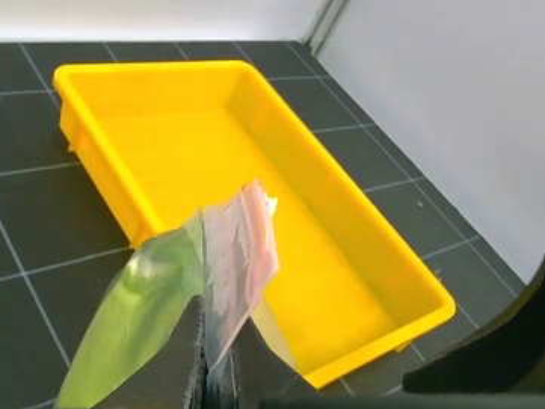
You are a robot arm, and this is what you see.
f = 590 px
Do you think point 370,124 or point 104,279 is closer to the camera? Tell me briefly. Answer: It's point 104,279.
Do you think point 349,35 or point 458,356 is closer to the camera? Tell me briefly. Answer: It's point 458,356.
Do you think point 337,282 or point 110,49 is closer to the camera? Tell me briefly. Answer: It's point 337,282.
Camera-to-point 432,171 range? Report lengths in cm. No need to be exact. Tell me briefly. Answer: Somewhere near 84 cm.
